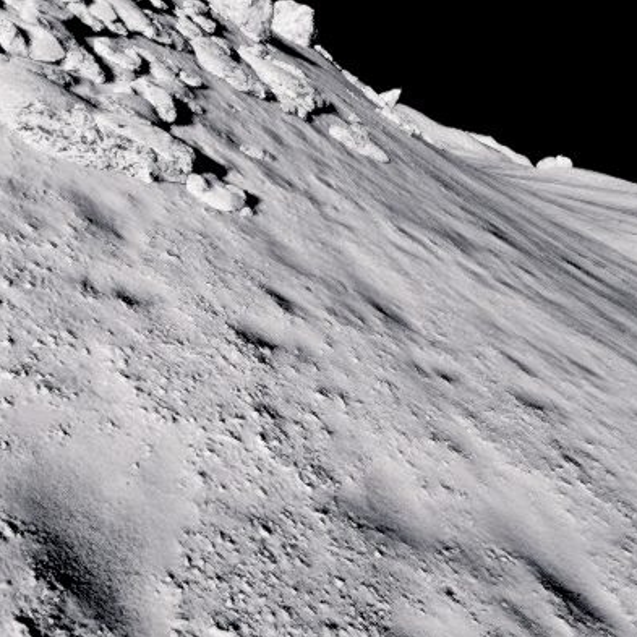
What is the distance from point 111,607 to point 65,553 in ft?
1.41

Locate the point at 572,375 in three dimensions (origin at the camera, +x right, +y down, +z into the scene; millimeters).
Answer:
(4118, 1016, 9250)

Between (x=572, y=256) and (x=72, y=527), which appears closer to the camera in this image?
(x=72, y=527)

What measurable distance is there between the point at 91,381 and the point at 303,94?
1396 cm

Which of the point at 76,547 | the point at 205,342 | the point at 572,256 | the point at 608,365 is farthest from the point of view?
the point at 572,256

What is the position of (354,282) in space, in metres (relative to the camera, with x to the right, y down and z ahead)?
(0.48, -0.49, 8.13)

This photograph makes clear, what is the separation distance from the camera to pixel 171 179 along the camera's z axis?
25.0ft

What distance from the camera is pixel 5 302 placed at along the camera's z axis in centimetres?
417

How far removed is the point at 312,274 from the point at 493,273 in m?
6.36

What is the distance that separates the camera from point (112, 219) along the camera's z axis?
235 inches

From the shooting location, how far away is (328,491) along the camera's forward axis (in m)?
4.29

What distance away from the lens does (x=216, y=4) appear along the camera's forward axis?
69.6ft

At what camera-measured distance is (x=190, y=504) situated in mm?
3503

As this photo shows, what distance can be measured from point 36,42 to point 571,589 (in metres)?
10.4

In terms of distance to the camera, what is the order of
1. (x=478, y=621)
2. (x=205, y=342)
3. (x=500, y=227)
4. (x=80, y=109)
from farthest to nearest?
(x=500, y=227) > (x=80, y=109) > (x=205, y=342) > (x=478, y=621)

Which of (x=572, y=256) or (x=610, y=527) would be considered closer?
(x=610, y=527)

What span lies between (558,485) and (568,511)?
38 cm

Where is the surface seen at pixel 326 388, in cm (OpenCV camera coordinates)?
(5, 75, 541)

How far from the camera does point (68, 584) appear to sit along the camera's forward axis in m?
2.63

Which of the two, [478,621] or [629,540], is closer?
[478,621]

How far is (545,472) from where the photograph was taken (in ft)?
20.3

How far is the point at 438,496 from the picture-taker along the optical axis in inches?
194

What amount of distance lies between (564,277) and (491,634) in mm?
13485
